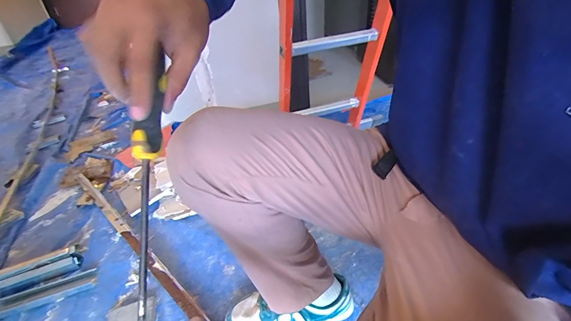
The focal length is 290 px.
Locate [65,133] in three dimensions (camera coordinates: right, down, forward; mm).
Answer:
(-1096, -136, 1466)

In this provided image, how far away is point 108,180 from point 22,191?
0.314 metres

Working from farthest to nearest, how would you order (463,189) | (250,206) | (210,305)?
(210,305) → (250,206) → (463,189)

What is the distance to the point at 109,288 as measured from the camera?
76.5cm

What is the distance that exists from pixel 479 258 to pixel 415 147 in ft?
0.473

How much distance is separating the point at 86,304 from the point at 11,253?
373 mm

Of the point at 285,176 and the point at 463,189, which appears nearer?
the point at 463,189

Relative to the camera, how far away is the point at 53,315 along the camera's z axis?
72.1cm

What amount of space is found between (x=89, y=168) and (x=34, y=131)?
0.692 meters

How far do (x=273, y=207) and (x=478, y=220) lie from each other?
0.237 metres

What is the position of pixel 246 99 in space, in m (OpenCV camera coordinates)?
(-0.172, -0.268, 1.294)

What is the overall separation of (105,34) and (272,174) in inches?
8.64

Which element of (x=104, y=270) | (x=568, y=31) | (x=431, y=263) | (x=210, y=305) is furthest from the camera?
(x=104, y=270)

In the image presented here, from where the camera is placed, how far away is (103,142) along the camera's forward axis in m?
1.346

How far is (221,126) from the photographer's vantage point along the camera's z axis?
342mm

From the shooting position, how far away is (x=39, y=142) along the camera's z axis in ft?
4.512

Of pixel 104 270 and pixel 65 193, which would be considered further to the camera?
pixel 65 193

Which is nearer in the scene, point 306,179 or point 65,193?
point 306,179

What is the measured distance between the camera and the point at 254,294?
67.1 cm

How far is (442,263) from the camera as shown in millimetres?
330

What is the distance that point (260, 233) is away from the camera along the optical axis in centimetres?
41.0

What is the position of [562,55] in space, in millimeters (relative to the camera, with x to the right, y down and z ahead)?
(154, -59, 163)

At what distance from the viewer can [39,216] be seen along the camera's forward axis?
1.027m
